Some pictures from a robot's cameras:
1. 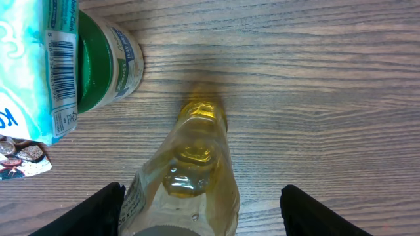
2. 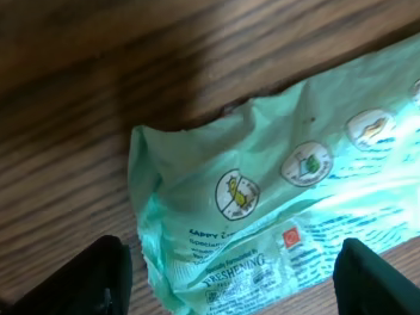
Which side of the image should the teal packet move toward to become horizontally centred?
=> left
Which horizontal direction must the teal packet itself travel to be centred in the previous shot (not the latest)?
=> right
